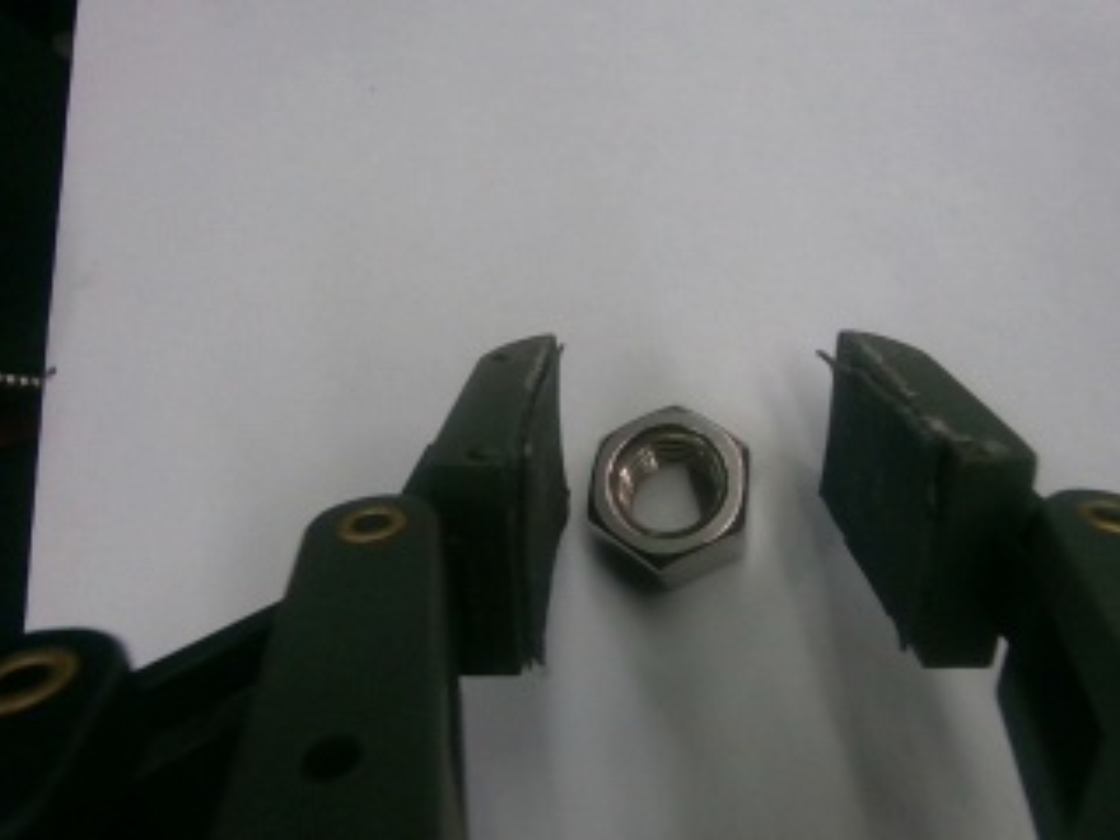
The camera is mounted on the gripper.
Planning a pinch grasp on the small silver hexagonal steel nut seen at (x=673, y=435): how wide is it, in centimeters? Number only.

2.0

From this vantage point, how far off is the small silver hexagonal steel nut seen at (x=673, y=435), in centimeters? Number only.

10.4

